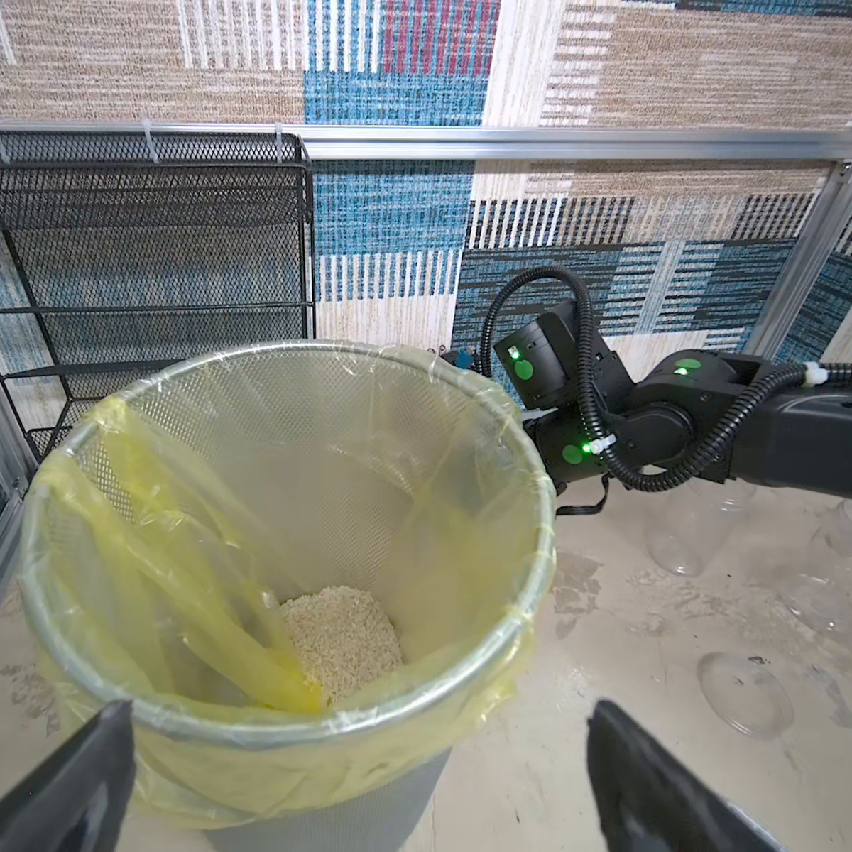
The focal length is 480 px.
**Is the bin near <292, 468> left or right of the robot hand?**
left

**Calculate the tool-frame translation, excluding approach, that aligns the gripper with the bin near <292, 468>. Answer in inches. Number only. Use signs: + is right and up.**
(-2.4, -4.9)

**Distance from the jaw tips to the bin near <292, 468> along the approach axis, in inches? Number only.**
10.5

